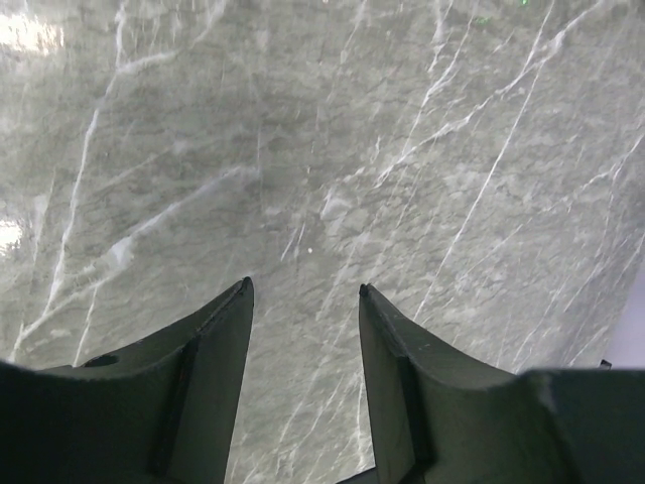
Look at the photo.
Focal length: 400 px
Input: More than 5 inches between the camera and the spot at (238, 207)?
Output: Yes
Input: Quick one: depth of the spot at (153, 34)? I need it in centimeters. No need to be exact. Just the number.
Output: 19
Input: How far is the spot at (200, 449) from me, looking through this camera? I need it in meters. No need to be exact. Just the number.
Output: 0.09
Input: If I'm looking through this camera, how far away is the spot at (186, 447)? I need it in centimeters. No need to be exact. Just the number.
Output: 8
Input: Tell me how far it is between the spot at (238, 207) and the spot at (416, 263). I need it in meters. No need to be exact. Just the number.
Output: 0.17
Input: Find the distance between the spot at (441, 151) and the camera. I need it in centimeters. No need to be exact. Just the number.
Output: 31
